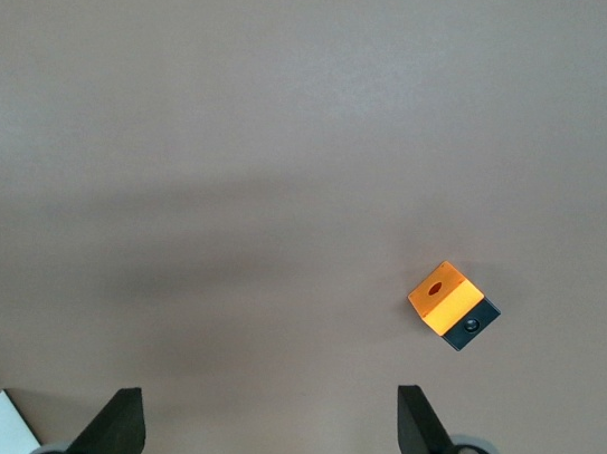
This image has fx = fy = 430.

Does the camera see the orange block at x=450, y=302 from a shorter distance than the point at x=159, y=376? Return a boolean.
true
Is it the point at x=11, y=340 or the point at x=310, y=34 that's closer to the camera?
the point at x=310, y=34
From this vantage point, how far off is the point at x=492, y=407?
628 millimetres
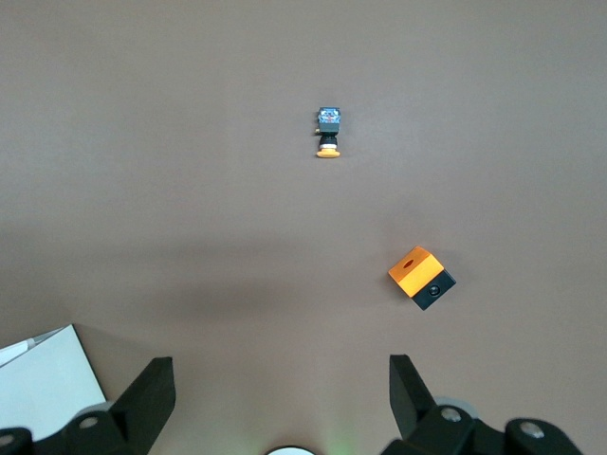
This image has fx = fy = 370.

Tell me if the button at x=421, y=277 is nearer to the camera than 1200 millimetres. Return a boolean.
true
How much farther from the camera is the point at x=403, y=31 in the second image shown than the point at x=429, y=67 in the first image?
81 millimetres
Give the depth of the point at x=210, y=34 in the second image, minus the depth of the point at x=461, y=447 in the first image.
488 millimetres
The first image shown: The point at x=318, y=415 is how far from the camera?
627 millimetres
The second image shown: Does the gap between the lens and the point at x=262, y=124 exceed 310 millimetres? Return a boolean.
true
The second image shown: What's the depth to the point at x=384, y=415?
699 millimetres
